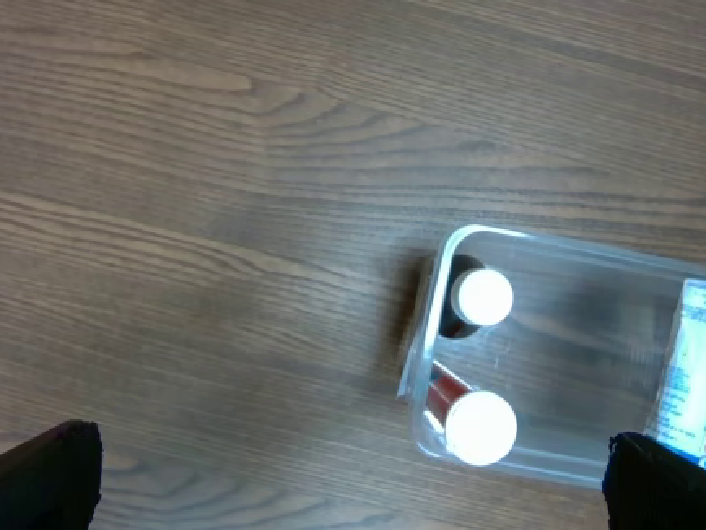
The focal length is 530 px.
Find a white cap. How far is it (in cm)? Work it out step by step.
Location: (482, 417)
Edges: (480, 392), (480, 465)
Size in the image = 465 - 392 = 73 px
Real size ≈ 3.4 cm
Distance = focal length × real size / size in the image = 530 × 3.4 / 73 = 24.7 cm
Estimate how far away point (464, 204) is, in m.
0.395
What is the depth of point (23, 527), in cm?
7.6
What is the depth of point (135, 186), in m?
0.377
